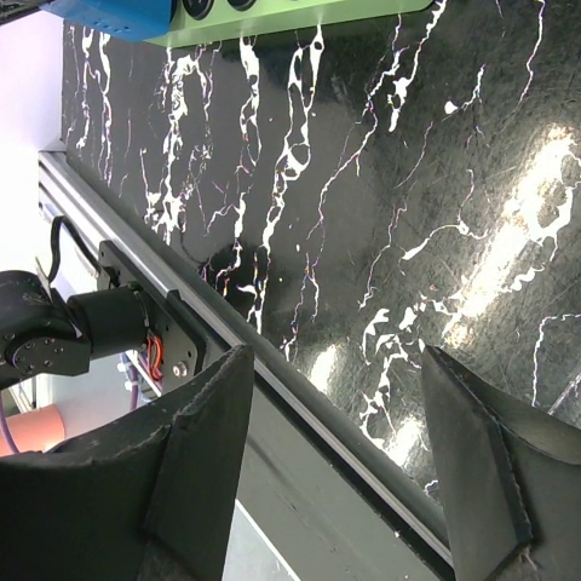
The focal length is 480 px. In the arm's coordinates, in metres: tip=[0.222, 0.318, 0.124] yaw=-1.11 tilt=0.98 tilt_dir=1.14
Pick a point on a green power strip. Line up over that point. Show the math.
Green power strip: at (224, 18)
Going straight down, the gripper lands at: (494, 306)
Gap right in the picture: about -0.157 m
Gap up in the picture: about 0.161 m
Picture right, in the arm's axes = (cos(yaw), sin(yaw)) = (cos(-1.11), sin(-1.11)) = (0.445, -0.896)
Picture up, in the arm's axes = (-sin(yaw), cos(yaw)) = (0.896, 0.445)
Move = gap right * picture right + gap up * picture up = -0.157 * (0.445, -0.896) + 0.161 * (0.896, 0.445) = (0.074, 0.212) m
New position = tip + move = (0.222, 0.318) + (0.074, 0.212) = (0.296, 0.530) m
Distance to move = sqrt(0.074^2 + 0.212^2) = 0.225 m
Lined up already (within 0.02 m)? 0.225 >= 0.02, so no
